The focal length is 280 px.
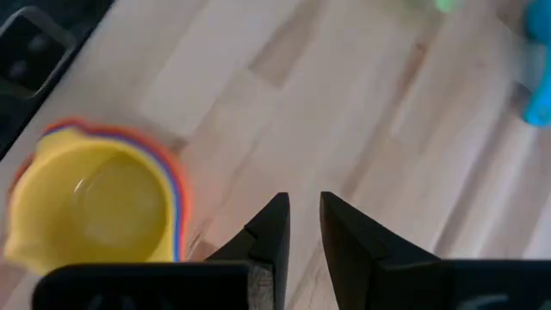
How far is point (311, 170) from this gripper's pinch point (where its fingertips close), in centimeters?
11.4

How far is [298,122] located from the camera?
22.1 centimetres

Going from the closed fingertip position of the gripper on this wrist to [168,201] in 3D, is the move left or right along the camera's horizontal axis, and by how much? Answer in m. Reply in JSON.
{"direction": "left", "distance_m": 0.067}

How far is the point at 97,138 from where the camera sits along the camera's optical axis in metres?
0.136

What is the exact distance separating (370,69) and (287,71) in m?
0.072

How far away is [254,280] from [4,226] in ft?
0.756

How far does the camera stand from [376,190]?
0.761ft

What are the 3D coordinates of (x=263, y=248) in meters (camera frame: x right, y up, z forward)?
(-0.004, -0.021, 0.063)

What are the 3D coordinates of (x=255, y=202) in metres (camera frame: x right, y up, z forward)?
(-0.018, -0.036, 0.213)

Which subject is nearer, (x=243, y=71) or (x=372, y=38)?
(x=243, y=71)

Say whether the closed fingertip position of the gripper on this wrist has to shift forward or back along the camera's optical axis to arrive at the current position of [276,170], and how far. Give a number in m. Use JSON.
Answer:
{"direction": "forward", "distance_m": 0.107}

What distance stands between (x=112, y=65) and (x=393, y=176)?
0.765 feet

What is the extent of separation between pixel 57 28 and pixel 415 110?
0.867ft

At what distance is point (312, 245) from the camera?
22.0cm

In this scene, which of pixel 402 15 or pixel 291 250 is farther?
pixel 402 15

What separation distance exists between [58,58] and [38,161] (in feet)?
0.259

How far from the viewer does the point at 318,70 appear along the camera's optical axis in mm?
226

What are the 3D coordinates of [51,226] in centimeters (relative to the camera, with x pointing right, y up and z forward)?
(-12.9, -4.0, 15.7)

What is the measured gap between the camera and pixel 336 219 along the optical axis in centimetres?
8.3

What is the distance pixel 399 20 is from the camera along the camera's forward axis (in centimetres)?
24.1

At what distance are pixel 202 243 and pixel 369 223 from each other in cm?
15.7

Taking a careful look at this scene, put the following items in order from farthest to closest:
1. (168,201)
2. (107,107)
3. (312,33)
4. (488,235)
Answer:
(488,235) > (312,33) > (107,107) > (168,201)

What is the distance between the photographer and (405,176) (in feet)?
0.778

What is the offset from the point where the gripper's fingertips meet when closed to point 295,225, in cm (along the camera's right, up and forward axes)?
(0.2, -3.5, 10.9)

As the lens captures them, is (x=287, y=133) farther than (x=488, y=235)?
No

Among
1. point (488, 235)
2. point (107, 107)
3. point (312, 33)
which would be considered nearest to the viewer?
point (107, 107)

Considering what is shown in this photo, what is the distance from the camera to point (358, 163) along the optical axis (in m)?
0.229
